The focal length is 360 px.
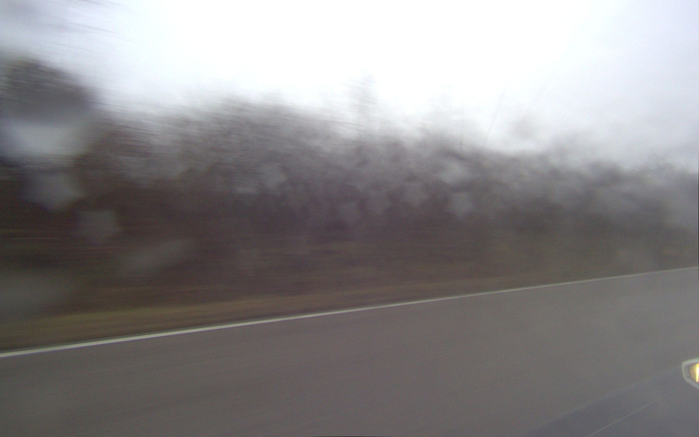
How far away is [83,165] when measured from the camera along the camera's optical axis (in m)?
8.48

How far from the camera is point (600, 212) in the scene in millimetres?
19027

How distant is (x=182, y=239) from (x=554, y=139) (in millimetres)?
18308

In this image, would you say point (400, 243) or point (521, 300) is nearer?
point (521, 300)

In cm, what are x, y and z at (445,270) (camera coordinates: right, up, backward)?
(293, -146, -1121)

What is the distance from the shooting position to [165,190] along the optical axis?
908cm

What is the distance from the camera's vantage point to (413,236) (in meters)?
12.4

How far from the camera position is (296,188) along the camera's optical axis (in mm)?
11054

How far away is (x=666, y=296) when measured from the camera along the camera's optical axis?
7.56 meters

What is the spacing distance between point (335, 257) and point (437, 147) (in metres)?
6.78

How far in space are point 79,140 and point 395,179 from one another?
8.98 m

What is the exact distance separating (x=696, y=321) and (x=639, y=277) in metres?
5.00

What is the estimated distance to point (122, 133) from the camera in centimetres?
897

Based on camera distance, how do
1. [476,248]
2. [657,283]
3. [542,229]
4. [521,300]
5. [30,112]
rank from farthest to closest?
[542,229], [476,248], [657,283], [30,112], [521,300]

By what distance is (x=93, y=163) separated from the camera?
27.6 ft

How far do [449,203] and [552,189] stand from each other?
7.47m

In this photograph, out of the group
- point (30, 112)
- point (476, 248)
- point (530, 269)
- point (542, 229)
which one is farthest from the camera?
point (542, 229)

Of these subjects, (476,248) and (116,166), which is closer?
(116,166)

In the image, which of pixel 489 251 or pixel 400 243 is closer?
pixel 400 243

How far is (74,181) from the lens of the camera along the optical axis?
817 centimetres

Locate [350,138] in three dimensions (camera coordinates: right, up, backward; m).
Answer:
(-0.07, 2.86, -12.88)

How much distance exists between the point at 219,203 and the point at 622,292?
1000 cm

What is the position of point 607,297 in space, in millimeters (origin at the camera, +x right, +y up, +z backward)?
(5204, -1493, -7293)
